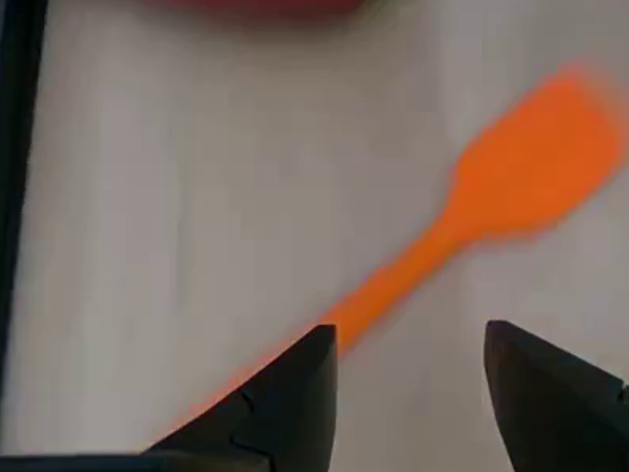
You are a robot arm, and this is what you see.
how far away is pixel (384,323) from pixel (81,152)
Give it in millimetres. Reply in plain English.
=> The actual distance between pixel (81,152) and pixel (384,323) is close to 136 mm.
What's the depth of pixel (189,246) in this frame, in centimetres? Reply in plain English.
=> Relative to the camera, pixel (189,246) sits at a depth of 19.1 cm.
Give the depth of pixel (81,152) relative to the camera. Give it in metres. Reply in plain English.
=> The camera sees pixel (81,152) at a depth of 0.210 m.
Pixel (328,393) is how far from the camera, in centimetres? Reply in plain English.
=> Along the camera's viewing axis, pixel (328,393) is 8.9 cm out.
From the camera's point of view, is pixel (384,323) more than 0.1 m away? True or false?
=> True.
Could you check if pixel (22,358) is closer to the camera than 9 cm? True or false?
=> False.
